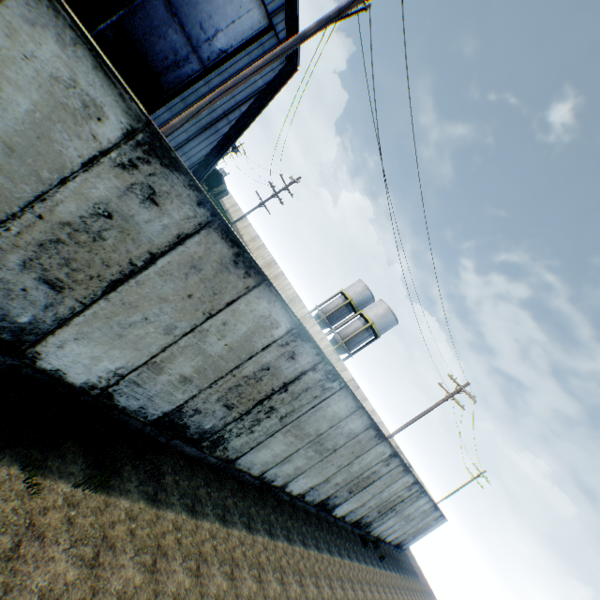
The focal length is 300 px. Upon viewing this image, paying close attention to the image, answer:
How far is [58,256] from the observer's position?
360 cm

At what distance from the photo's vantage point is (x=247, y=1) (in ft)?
52.3

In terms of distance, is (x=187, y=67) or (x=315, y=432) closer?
(x=315, y=432)

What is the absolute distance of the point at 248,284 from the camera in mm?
4715

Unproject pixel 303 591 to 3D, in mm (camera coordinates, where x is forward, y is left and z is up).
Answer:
(7453, -82, -7232)

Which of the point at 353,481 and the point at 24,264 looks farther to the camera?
the point at 353,481

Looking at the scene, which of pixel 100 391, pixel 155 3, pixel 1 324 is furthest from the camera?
pixel 155 3

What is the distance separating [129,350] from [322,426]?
16.7ft

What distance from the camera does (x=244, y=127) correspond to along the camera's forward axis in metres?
18.9

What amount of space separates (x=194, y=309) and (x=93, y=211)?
1813mm

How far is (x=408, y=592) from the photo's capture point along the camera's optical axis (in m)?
15.7

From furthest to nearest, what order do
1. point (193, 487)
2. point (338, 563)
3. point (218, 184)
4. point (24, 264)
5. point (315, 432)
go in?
point (218, 184), point (338, 563), point (315, 432), point (193, 487), point (24, 264)

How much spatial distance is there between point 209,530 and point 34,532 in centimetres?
332

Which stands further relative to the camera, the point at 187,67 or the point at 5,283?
the point at 187,67

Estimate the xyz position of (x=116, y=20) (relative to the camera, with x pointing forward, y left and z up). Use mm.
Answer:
(14688, 8973, 13701)

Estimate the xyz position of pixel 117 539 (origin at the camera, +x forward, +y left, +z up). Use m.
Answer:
(4.24, 2.58, -3.39)

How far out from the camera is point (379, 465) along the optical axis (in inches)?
406

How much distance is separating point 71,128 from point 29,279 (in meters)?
1.86

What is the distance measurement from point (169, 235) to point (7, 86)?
6.16 feet

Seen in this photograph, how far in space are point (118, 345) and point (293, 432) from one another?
15.3 ft

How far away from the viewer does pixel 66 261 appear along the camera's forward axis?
3.65 metres

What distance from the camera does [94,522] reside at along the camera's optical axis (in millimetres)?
4102

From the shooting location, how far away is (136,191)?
11.6 feet
